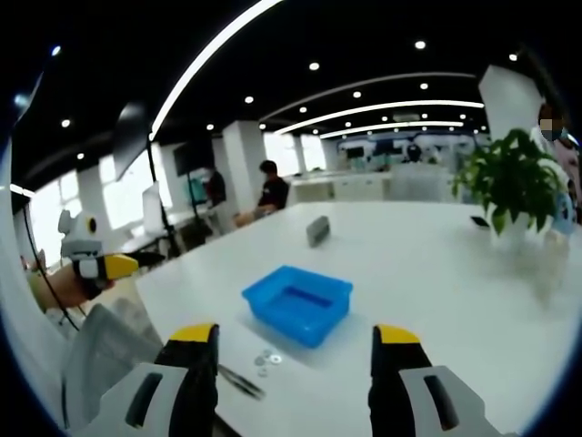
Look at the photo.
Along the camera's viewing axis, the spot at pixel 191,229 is 2.47 m out.
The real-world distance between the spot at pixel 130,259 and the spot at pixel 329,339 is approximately 0.33 m.
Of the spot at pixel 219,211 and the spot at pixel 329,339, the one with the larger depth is the spot at pixel 219,211.
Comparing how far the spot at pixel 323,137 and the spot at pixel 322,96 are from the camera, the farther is the spot at pixel 323,137.
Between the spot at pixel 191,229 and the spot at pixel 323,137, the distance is 4.92 m.
